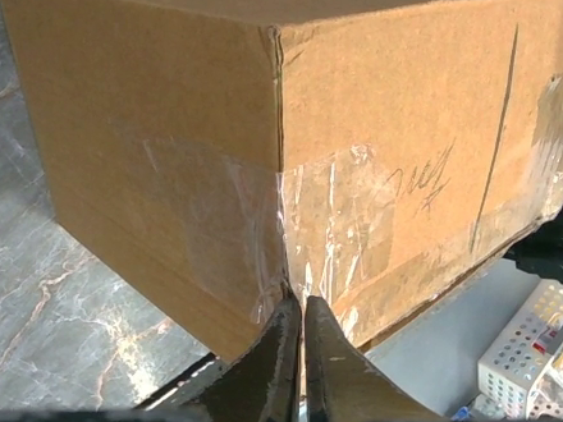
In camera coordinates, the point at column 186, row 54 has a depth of 14.0 centimeters.
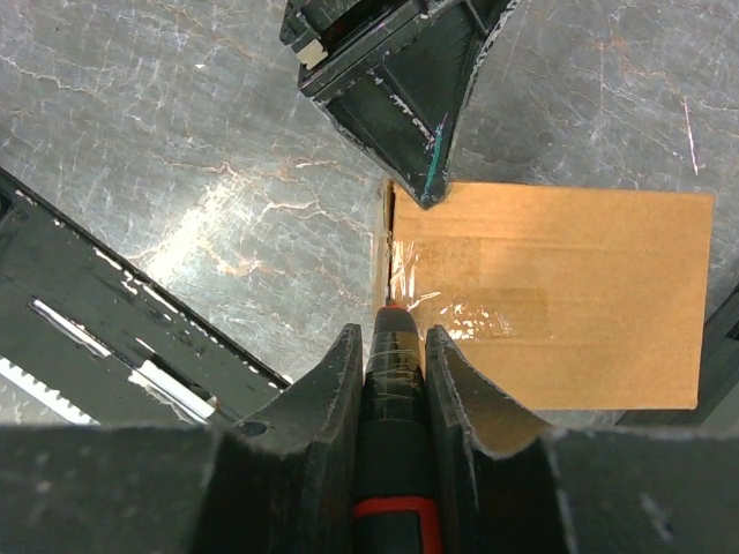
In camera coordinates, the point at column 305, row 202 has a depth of 41.9 centimeters.
